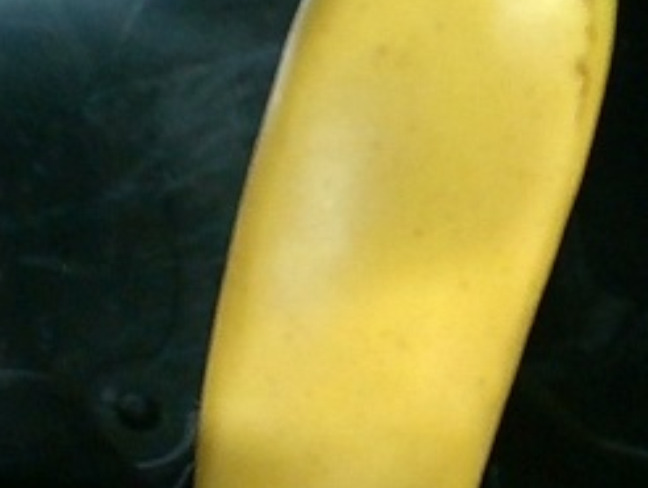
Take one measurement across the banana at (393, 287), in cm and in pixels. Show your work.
Real span ≈ 3.6 cm
Edge pixels: (229, 244), (529, 323)
Span in pixels = √((529 - 229)² + (323 - 244)²) = 310 px
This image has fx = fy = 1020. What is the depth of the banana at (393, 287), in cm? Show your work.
Distance = focal length × real span / span in pixels = 1020 × 3.6 / 310 = 11.8 cm
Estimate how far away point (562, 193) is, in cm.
10.9
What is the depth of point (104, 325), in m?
0.212
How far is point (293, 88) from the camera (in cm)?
11.1
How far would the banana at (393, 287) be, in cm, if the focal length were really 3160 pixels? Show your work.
Distance = focal length × real span / span in pixels = 3160 × 3.6 / 310 = 36.7 cm
